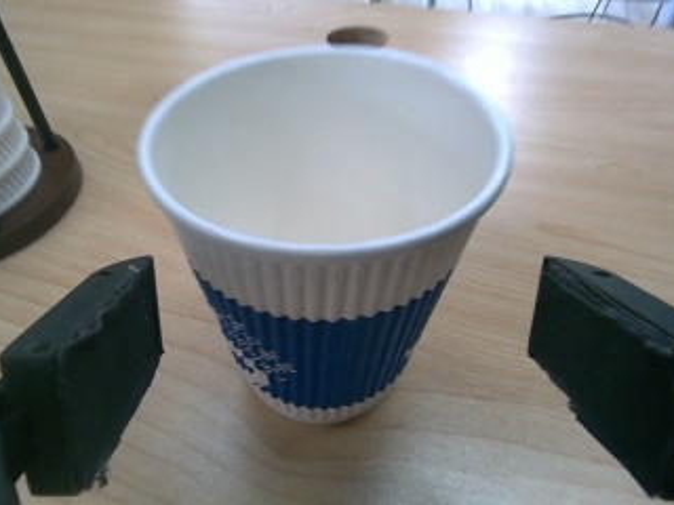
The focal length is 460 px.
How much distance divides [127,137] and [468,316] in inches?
8.30

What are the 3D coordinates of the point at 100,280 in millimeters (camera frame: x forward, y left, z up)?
(79, 43, -5)

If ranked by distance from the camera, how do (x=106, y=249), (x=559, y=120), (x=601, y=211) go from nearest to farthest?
(x=106, y=249) → (x=601, y=211) → (x=559, y=120)

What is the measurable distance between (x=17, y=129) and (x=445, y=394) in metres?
0.21

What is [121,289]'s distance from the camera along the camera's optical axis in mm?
77

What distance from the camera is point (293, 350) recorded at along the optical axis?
0.10 m

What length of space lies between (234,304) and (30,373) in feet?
0.14

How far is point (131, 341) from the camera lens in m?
0.08

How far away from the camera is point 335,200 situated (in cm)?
15.1

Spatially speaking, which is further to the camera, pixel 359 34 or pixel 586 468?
pixel 359 34

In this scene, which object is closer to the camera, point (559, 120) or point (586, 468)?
point (586, 468)

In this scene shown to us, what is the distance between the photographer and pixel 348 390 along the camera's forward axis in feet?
0.40

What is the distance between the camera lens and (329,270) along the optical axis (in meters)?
0.08

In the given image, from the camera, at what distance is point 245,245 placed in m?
0.07

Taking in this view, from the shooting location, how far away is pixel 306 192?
0.15 metres

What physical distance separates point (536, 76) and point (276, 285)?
297mm

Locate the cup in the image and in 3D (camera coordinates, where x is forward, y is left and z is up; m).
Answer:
(323,167), at (0.144, 0.005, 0.027)

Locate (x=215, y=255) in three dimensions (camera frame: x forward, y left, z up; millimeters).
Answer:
(76, 20, -1)
